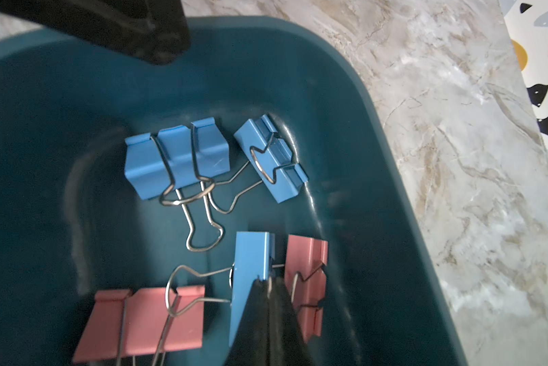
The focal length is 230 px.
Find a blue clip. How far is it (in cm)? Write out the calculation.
Location: (266, 149)
Edges: (247, 121), (296, 194)
Span in the image = sqrt((296 - 247)**2 + (194 - 121)**2) = 88 px
Actual span ~ 5.1 cm
Distance = focal length * actual span / span in the image = 230 * 5.1 / 88 = 13.3 cm
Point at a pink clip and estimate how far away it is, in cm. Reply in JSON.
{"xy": [307, 251], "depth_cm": 12.7}
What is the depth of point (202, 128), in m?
0.135
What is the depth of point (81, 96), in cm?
9.9
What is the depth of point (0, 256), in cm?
7.9
